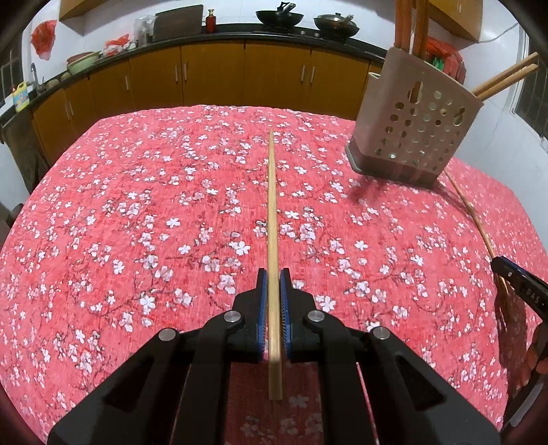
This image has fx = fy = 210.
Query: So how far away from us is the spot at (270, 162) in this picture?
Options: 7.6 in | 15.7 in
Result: 7.6 in
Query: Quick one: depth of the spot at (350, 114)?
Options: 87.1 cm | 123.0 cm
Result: 123.0 cm
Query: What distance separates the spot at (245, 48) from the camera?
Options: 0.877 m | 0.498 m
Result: 0.877 m
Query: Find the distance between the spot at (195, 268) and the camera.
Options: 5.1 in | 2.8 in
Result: 5.1 in
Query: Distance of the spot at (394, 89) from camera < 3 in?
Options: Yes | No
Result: No
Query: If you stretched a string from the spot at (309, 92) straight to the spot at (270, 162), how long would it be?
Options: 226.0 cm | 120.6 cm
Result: 120.6 cm
